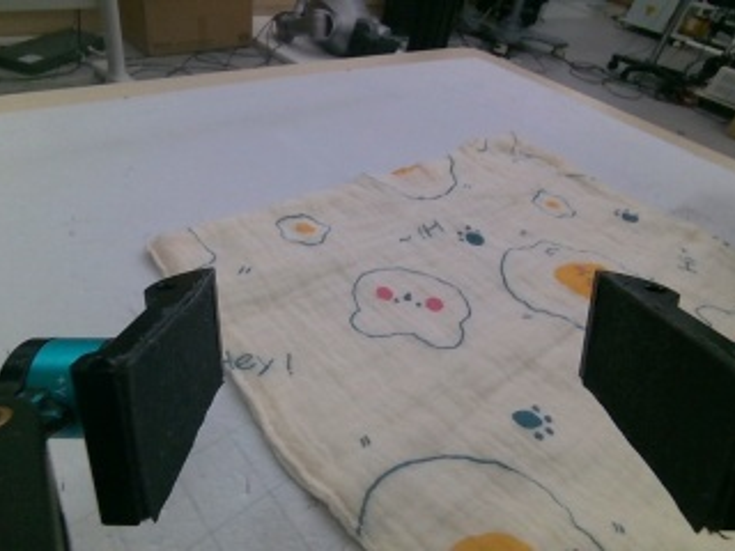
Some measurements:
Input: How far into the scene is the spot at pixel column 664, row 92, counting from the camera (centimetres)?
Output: 305.8 cm
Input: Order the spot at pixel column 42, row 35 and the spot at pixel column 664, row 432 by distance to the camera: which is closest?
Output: The spot at pixel column 664, row 432
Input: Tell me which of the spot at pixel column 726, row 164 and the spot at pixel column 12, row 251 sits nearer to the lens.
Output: The spot at pixel column 12, row 251
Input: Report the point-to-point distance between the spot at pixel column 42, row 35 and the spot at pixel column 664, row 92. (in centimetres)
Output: 330.4 cm
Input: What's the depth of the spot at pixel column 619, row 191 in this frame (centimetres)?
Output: 36.1 cm
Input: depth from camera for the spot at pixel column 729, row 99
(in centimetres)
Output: 280.9 cm
